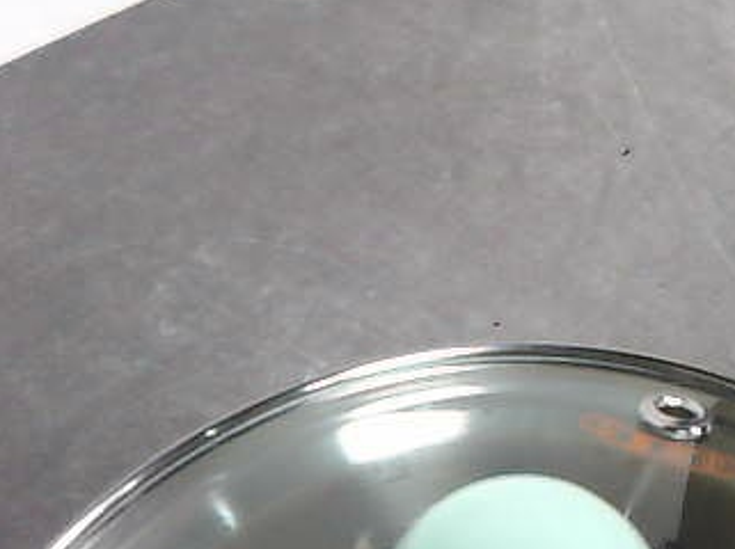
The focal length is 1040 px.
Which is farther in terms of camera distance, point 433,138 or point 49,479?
point 433,138

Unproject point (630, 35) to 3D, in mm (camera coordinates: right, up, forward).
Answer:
(139, 127, 547)

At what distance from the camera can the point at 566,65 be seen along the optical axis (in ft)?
1.741

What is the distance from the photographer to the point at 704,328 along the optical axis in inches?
15.19

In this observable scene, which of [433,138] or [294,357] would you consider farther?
[433,138]

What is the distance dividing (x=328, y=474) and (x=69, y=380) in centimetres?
23.6

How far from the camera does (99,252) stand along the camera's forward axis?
450 millimetres

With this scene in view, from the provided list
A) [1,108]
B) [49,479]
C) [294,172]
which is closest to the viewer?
[49,479]

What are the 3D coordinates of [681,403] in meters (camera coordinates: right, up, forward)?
(0.058, -0.024, 0.187)

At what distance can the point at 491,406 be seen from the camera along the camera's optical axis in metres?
0.190

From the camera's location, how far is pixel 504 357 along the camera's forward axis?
19.4 centimetres

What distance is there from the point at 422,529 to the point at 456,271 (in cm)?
30.9

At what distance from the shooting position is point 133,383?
0.393 metres

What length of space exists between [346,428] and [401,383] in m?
0.013

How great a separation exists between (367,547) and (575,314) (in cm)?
23.5

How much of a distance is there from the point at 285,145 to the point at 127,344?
13.4 centimetres

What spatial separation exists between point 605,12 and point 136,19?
0.827 feet

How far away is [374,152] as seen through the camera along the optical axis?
0.488 m

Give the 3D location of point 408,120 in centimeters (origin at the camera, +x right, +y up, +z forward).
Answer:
(2.0, 7.4, 50.4)

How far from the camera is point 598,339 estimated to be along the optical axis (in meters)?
0.386

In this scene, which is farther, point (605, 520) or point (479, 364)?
point (479, 364)

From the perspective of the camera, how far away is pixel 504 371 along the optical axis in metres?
0.194

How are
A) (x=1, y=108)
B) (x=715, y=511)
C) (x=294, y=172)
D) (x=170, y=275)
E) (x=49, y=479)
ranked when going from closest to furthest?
(x=715, y=511)
(x=49, y=479)
(x=170, y=275)
(x=294, y=172)
(x=1, y=108)
